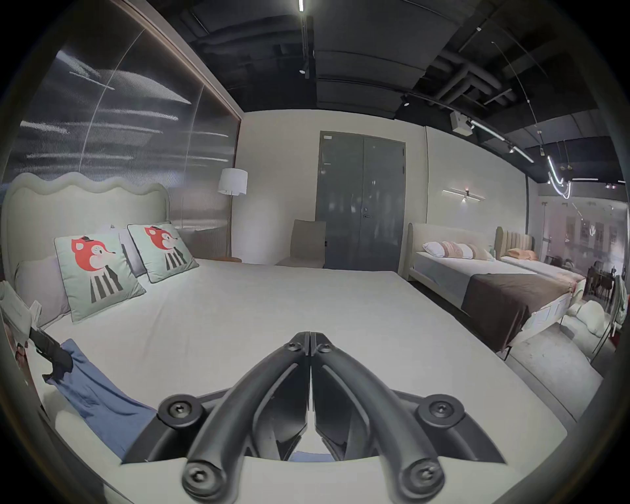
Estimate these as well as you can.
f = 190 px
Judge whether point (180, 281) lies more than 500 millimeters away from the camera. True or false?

true

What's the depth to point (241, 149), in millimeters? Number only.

2659

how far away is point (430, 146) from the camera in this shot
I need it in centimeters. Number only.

254

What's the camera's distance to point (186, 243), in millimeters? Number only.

1740

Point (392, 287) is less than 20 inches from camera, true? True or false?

false

